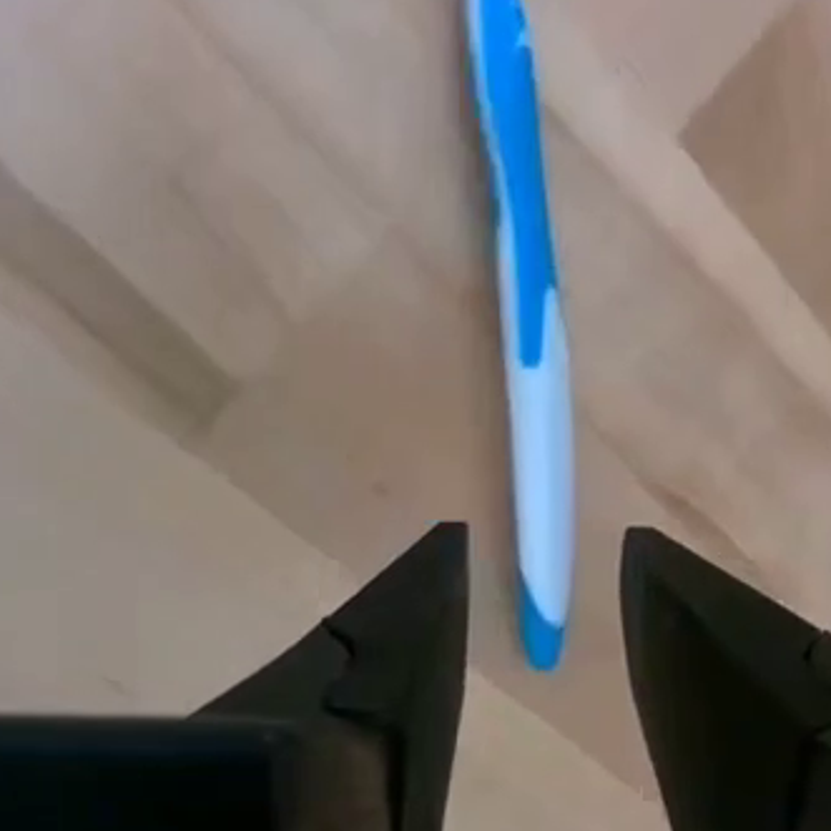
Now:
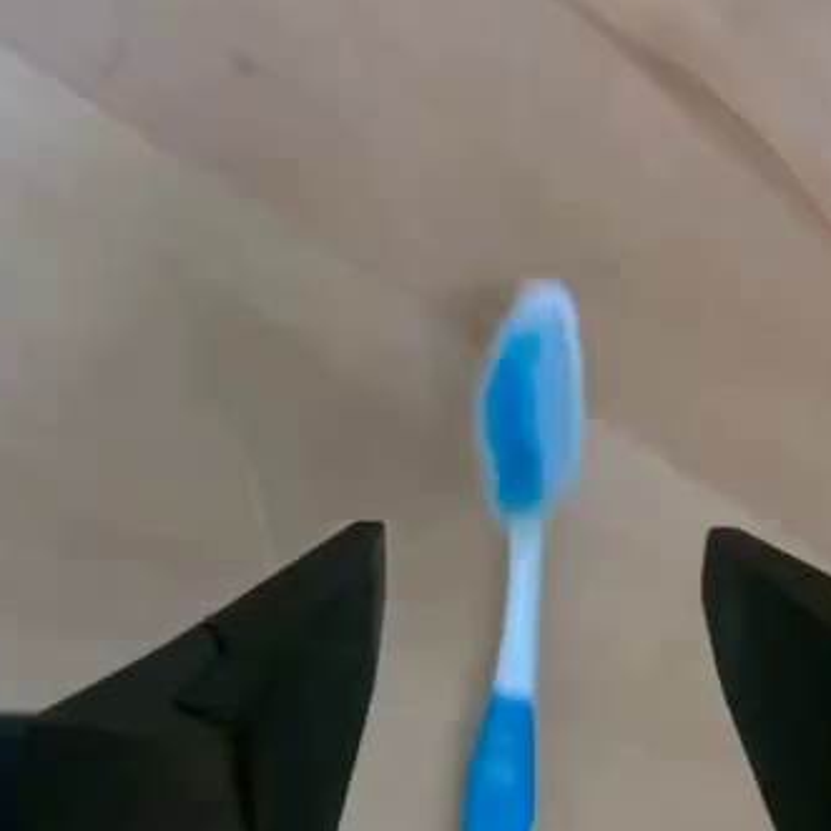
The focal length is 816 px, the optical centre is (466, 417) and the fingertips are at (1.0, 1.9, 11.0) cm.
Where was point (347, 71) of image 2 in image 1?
[451, 496]
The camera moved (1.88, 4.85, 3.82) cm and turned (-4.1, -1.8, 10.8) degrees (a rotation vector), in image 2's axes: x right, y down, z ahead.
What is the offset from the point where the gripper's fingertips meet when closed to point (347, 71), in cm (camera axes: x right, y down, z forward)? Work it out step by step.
Same point in image 1: (451, 496)
Lens distortion: small
Without the rotation = (451, 496) rotated by (4.1, 1.8, -10.8) degrees = (486, 437)
Shift in y = 437 - 71 = 366 px
Pixels from centre = 437 - 417 = 20 px
Depth = (focal length × move down - pixels from centre × move ahead) / shift = (816 × 4.85 - 20 × 3.82) / 366 = (3957.6 - 76.4) / 366 = 3881.2 / 366 = 10.6 cm
Right of the camera = (x - centre x) × depth / focal length = (347 - 466) × 10.6 / 816 = -1.5 cm
Down from the camera = (y - centre y) × depth / focal length = (71 - 417) × 10.6 / 816 = -4.5 cm
From the fingertips = (right, down, depth) - fingertips = (-1.5, -4.5, 10.6) - (1.0, 1.9, 11.0) = (-2.5, -6.4, -0.4) cm
Would the fingertips close on that exact spot? no
